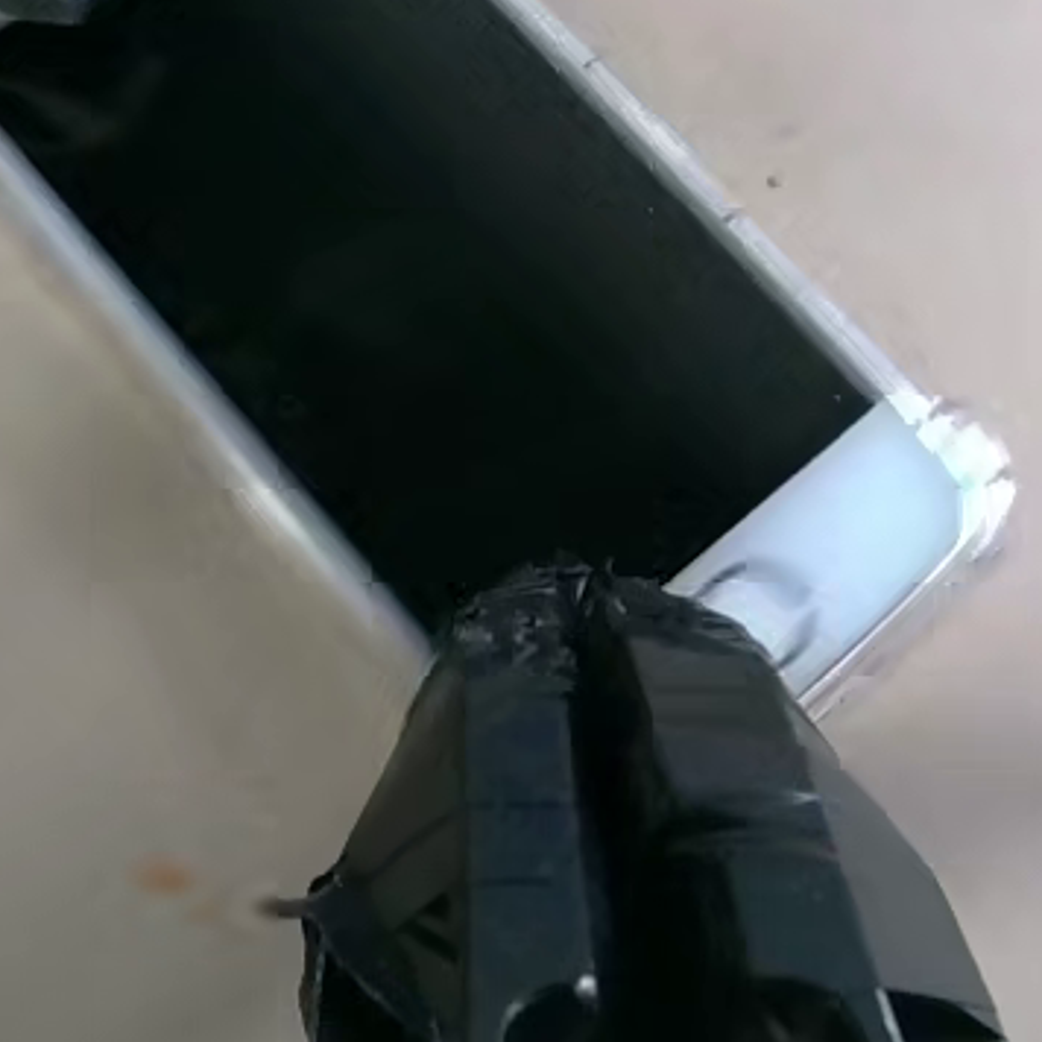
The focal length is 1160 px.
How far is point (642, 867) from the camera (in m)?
0.064
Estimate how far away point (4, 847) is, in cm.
10.2
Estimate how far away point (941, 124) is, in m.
0.124
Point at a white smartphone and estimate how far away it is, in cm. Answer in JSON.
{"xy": [630, 390], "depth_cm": 11.2}
